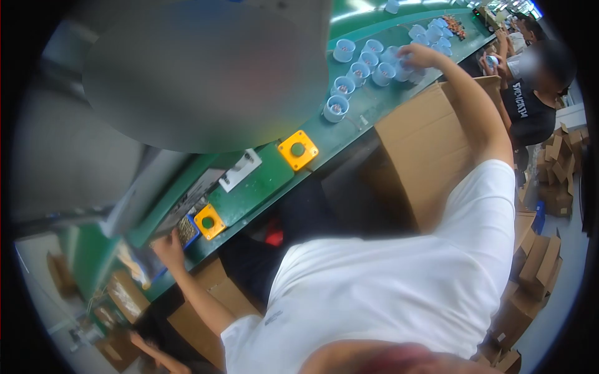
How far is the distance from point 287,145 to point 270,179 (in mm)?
79

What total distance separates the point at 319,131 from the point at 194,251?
47.1 cm

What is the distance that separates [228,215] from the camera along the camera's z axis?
1.304 ft

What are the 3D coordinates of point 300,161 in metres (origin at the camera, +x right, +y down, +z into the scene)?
(-0.007, -0.057, 0.400)

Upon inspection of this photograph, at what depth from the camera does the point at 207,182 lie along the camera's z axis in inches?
5.31

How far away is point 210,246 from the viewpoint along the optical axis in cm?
46.4

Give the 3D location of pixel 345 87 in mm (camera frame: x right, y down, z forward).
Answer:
(103, -254, 423)

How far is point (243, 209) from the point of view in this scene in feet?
1.296

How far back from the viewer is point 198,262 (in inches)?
18.46

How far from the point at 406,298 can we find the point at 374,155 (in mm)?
1100

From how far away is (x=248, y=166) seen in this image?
0.383 m

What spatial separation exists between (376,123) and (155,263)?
2.546 feet

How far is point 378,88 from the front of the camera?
458mm

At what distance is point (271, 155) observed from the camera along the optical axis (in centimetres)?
39.3

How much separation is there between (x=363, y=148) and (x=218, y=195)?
1070 millimetres

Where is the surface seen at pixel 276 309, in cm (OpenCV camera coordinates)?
(-5.2, 22.8, 31.1)

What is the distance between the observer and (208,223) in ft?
1.310
